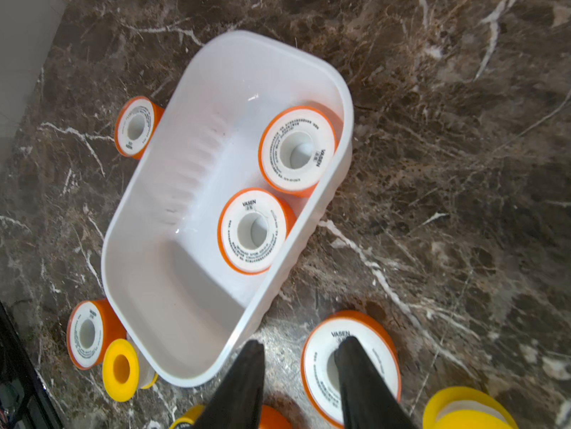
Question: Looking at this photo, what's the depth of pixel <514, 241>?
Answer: It's 15.5cm away.

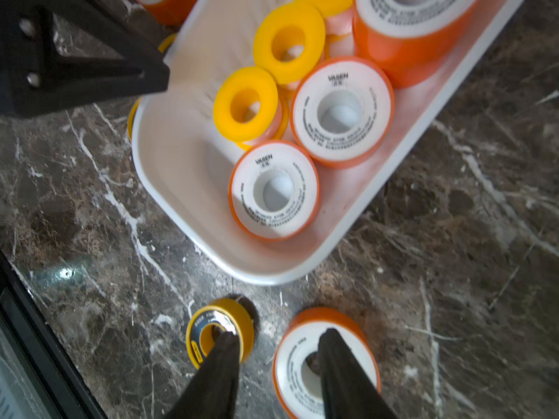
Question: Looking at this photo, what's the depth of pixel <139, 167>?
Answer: It's 16.3cm away.

